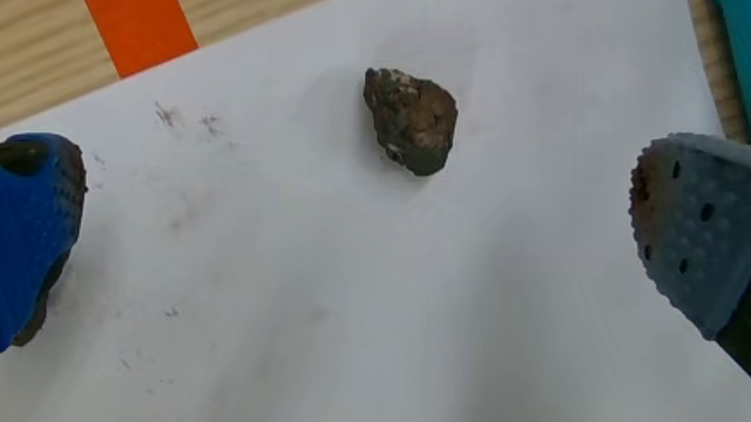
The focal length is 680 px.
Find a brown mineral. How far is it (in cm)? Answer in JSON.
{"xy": [412, 121], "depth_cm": 14.8}
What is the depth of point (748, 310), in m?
0.084
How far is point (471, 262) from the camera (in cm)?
17.5
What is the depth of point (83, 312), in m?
0.167
